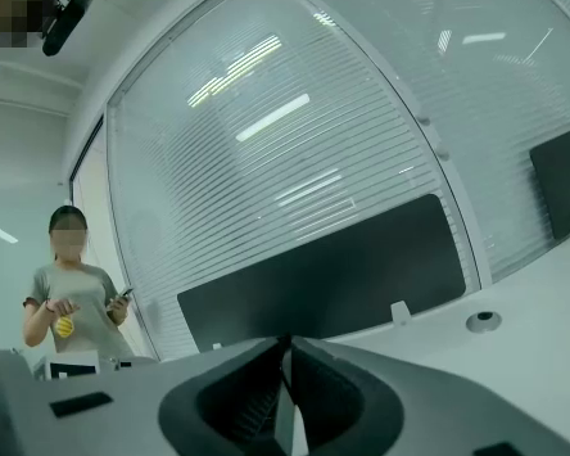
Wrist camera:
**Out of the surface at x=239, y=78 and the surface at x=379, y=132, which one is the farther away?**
the surface at x=239, y=78

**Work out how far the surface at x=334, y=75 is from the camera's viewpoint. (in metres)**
0.454 m

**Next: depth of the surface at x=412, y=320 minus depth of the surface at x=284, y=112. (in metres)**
-0.154 m

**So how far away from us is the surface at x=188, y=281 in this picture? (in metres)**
0.615 m

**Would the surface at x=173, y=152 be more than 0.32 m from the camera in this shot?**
yes

